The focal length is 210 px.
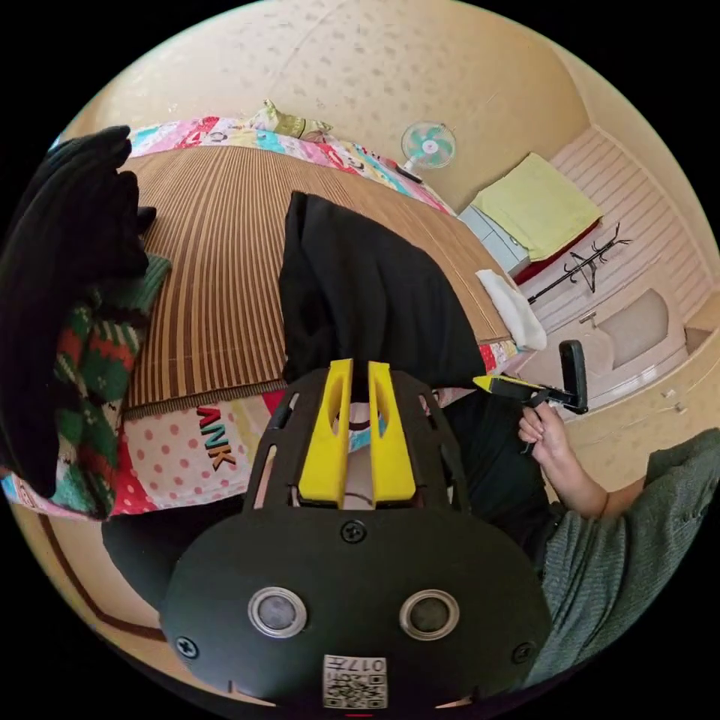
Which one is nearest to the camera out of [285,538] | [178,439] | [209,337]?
[285,538]

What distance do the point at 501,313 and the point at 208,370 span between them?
922mm

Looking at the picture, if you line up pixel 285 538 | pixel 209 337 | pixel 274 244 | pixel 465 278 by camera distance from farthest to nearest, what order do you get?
pixel 465 278, pixel 274 244, pixel 209 337, pixel 285 538

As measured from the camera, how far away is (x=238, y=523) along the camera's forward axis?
0.145 ft

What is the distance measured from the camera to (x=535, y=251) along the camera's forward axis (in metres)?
1.580

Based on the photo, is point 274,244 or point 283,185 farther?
point 283,185

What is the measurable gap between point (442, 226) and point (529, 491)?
3.808 feet

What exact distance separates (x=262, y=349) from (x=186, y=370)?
96mm

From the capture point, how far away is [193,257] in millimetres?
241

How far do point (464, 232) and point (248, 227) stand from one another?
1.290 m

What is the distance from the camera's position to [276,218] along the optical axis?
0.368 meters

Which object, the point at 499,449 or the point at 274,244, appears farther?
the point at 499,449

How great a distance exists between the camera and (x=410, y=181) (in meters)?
1.181

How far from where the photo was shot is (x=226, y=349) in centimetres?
22.2

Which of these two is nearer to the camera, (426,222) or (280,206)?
(280,206)

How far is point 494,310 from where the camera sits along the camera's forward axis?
72.4 centimetres

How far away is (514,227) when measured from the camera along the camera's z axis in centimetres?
165.1

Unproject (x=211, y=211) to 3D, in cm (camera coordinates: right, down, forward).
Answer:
(-30.3, -31.2, 29.1)

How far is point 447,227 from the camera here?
3.110 feet

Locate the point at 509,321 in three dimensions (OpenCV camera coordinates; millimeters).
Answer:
(582, -177, 702)

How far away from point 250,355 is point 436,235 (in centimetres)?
91.3

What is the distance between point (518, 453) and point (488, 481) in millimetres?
99

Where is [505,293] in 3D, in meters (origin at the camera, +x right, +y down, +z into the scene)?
(0.602, -0.303, 0.732)
